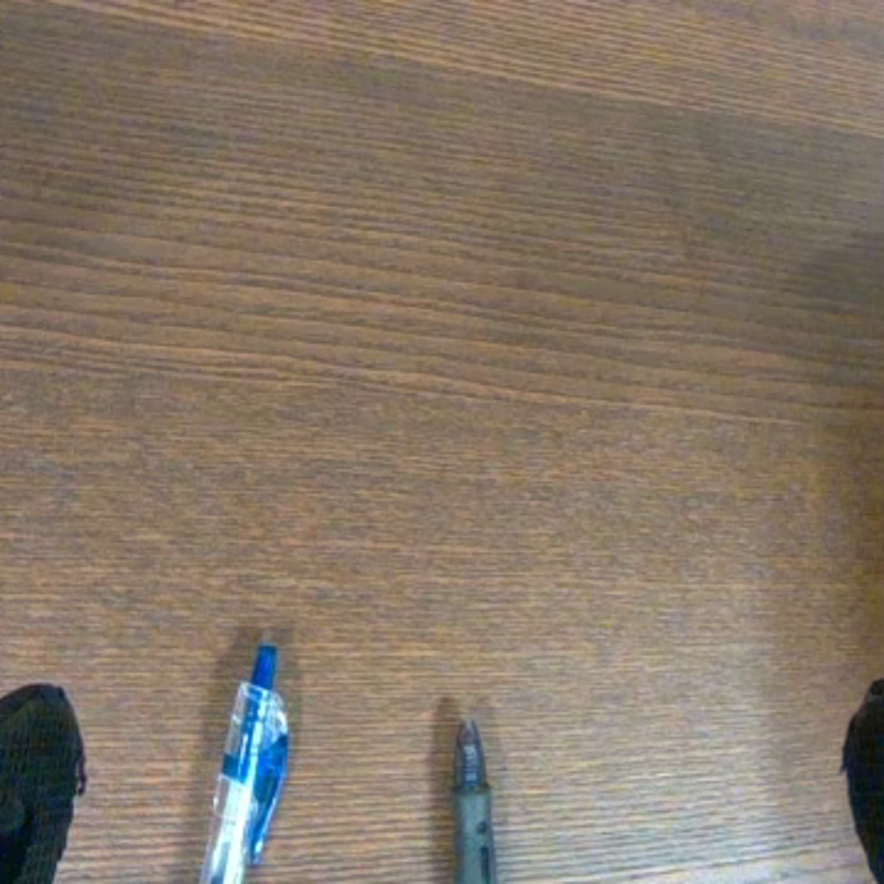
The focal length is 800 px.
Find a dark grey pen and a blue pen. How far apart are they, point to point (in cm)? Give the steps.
Dark grey pen: at (470, 787), depth: about 21.7 cm
Blue pen: at (254, 774), depth: about 20.3 cm
Gap in the image plane: about 5.6 cm
Depth gap = 21.7 - 20.3 = 1.4 cm
Straight-line distance = sqrt(gap in the image plane^2 + depth gap^2) = sqrt(5.6^2 + 1.4^2) = 5.8 cm
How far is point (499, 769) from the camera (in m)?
0.224
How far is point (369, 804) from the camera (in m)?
0.216
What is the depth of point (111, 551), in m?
0.210
